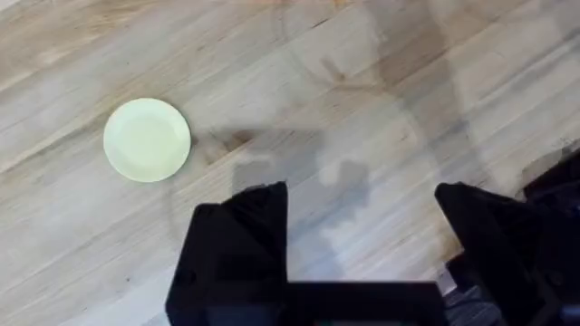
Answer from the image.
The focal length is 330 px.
How far apart, point to point, are the cream-yellow plate at 148,140 and the surface at 217,148 (millimetres)? Digits only. 95
How much is the distance from the surface at 203,95 to the surface at 565,74 (millimetres)? Digits only. 566
Work out how far the cream-yellow plate at 148,140 is from the camera's viewpoint. I need it in millimetres. Digits only. 459
How far does the surface at 331,52 sit from the surface at 162,142 (millimetres)? Digits only. 275
What distance is the surface at 162,142 from the camera at (millimetres)? Digits only. 461
